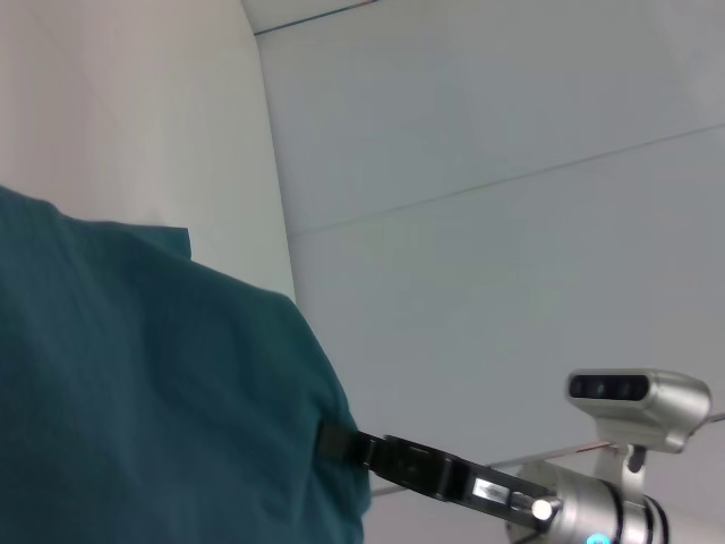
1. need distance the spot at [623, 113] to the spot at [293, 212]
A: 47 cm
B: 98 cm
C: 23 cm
A
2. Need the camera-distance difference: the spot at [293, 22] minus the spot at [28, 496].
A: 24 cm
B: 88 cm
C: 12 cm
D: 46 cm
B
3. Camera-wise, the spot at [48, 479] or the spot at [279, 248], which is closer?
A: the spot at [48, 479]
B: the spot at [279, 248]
A
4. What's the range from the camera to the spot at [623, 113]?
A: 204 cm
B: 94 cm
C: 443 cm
B
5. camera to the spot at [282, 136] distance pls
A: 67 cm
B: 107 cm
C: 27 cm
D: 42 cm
B
